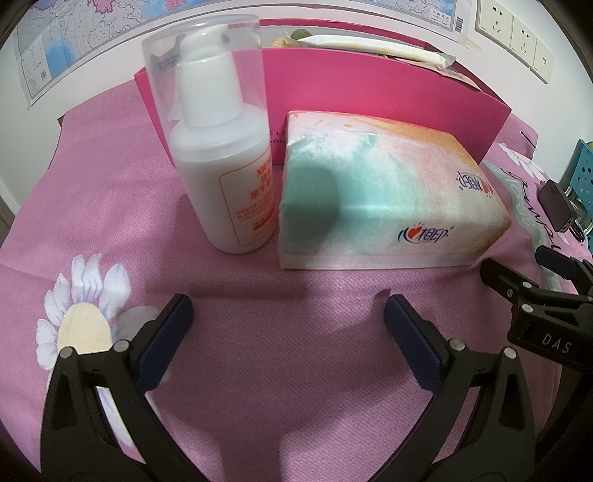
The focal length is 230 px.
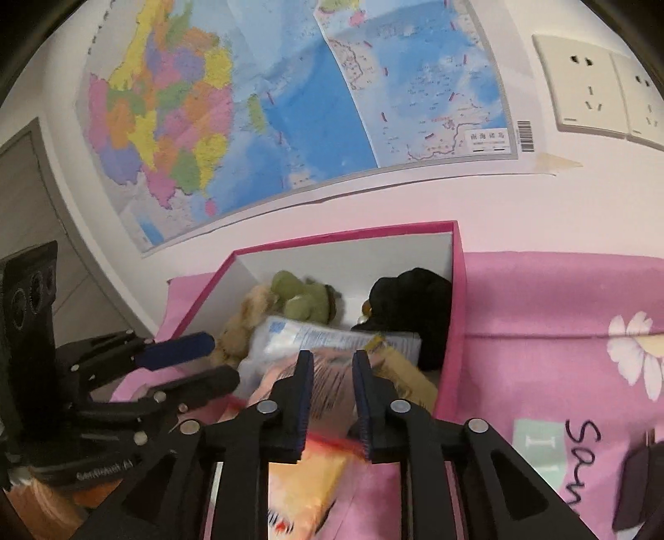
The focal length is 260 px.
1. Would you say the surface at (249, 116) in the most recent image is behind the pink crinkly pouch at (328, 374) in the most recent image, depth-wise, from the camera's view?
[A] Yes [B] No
[A]
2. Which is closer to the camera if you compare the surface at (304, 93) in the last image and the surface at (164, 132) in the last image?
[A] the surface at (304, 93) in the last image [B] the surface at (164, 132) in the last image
[A]
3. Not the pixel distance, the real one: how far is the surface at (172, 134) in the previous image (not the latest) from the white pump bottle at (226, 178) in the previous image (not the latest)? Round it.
3 centimeters
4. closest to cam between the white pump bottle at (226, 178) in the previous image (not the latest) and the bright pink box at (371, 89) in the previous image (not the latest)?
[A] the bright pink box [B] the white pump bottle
[B]
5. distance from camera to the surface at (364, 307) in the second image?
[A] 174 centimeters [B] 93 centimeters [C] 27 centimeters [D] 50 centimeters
[C]
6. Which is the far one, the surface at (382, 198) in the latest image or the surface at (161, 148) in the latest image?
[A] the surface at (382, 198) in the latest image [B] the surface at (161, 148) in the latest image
[B]
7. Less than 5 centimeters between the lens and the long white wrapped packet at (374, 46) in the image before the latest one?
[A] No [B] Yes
[A]
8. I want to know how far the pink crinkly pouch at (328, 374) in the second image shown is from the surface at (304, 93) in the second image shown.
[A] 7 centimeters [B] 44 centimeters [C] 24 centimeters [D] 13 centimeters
[C]
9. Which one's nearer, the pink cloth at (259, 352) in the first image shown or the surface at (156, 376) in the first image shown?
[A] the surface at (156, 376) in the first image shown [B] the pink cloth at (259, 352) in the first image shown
[A]
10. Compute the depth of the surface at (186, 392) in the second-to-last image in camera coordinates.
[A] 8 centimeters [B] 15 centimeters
[A]
